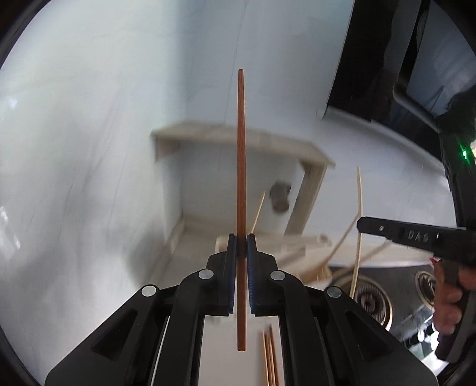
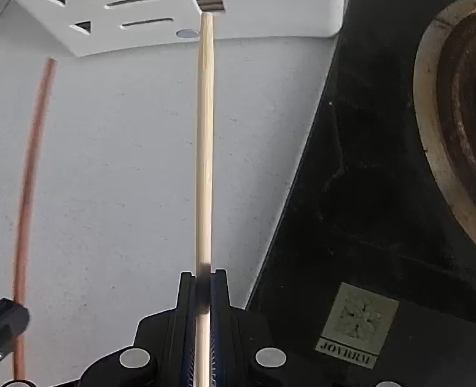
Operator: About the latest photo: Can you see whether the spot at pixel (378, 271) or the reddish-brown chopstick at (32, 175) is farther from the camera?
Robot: reddish-brown chopstick at (32, 175)
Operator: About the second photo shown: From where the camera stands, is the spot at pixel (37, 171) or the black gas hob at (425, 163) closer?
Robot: black gas hob at (425, 163)
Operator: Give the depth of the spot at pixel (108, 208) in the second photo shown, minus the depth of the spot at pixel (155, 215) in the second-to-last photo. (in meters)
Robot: -0.091
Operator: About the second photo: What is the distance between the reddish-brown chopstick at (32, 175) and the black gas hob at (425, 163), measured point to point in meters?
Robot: 0.268
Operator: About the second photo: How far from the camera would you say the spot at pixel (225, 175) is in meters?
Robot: 0.225
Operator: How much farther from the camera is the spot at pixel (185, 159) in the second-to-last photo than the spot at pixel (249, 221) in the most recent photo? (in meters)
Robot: 0.197
